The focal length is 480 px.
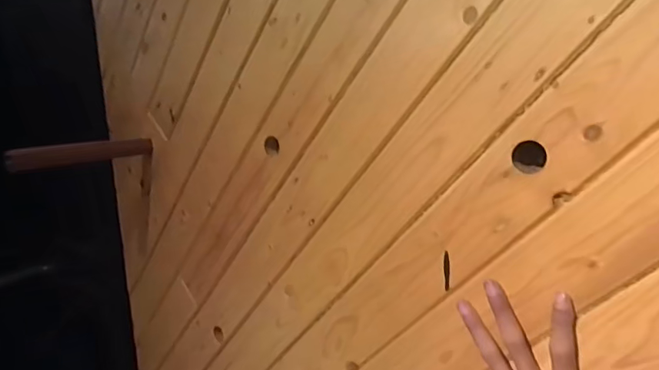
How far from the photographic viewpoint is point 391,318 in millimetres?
523

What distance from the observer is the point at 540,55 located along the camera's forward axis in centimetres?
37.9

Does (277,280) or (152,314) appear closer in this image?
(277,280)

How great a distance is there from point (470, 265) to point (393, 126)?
15.3cm

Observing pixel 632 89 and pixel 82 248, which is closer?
pixel 632 89

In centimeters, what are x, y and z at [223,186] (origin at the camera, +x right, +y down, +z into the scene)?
(-15.5, 0.3, 69.1)

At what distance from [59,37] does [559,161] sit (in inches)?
67.92

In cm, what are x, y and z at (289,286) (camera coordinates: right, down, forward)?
(-5.3, 13.3, 62.7)

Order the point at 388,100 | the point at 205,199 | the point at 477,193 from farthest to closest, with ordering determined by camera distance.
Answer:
the point at 205,199 → the point at 388,100 → the point at 477,193

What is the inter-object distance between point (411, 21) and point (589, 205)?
0.221 meters

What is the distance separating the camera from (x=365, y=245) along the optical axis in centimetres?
53.3

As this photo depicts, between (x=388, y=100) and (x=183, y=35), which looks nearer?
(x=388, y=100)

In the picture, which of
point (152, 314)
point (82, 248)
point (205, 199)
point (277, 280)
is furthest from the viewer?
point (82, 248)

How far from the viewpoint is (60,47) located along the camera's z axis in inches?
64.10

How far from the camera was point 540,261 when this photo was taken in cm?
40.6

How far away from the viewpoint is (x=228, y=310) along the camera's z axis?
0.735 meters

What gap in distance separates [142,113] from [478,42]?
595 millimetres

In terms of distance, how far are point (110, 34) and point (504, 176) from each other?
694mm

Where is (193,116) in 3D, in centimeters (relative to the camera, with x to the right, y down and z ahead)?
(-20.6, -10.4, 71.4)

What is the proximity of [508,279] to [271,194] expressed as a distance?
30.7 centimetres

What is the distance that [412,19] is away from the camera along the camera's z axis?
1.468 feet

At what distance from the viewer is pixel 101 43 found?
828mm

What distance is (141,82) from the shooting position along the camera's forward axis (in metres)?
0.785
